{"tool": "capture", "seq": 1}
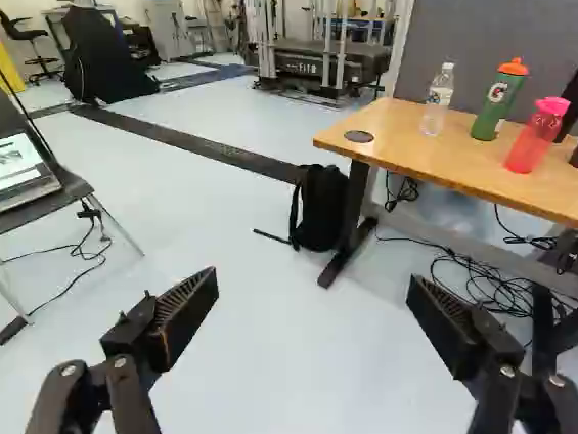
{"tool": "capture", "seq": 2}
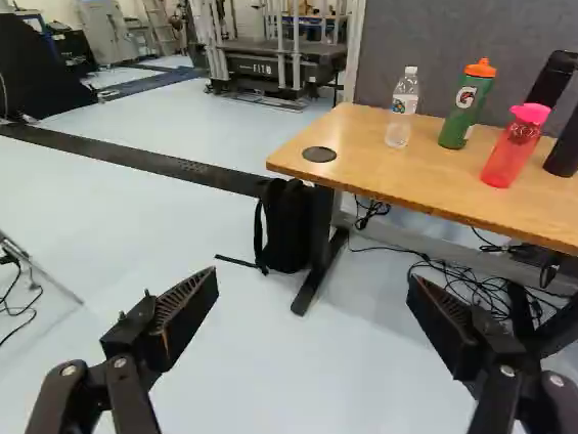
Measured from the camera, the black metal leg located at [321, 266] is 1.10m away.
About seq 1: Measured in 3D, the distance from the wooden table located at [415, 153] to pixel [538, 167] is 0.31m.
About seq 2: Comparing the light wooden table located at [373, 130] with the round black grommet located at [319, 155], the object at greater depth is the light wooden table.
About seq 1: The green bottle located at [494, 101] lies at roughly 0.62m from the camera.
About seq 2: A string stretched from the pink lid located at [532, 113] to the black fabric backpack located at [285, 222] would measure 0.79m.
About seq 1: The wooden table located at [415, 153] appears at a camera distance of 0.65m.
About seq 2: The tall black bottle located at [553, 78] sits 0.55m from the camera.
